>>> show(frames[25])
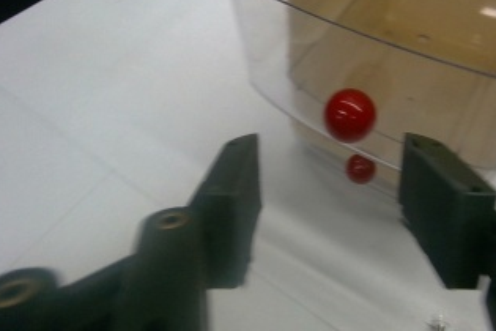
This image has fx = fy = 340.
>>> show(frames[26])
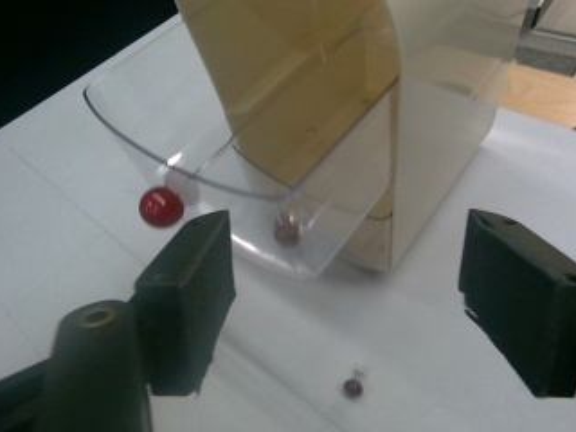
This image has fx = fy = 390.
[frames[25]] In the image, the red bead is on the right.
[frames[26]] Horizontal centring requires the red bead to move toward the right.
